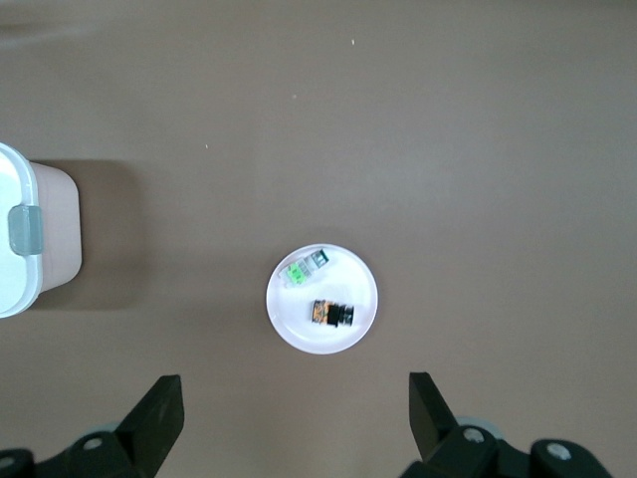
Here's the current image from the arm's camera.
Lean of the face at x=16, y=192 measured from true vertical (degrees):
86 degrees
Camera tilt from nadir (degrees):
5 degrees
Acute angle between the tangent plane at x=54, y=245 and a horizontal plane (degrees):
79 degrees
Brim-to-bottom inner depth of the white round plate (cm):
1.4cm
